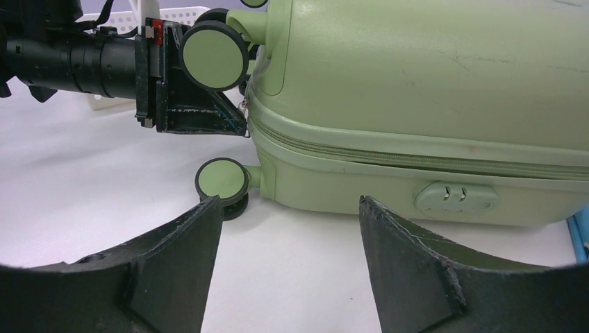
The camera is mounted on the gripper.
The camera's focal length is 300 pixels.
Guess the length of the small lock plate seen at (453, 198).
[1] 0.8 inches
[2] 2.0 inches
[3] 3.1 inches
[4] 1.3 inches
[3]
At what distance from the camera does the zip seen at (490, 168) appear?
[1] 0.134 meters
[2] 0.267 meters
[2]
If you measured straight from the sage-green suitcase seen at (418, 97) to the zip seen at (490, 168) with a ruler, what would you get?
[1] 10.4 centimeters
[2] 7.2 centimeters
[1]
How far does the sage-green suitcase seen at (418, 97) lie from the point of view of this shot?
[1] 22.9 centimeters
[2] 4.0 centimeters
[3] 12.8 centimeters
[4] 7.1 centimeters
[1]
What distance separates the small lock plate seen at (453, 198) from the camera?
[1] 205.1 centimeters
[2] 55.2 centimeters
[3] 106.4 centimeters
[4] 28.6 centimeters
[4]
